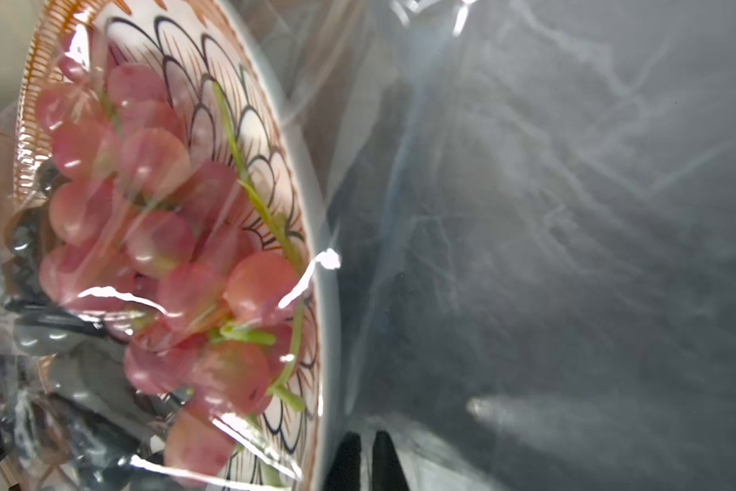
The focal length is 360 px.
the grapes breadth: 1.8 cm
the grapes distance from lens: 10.0 cm
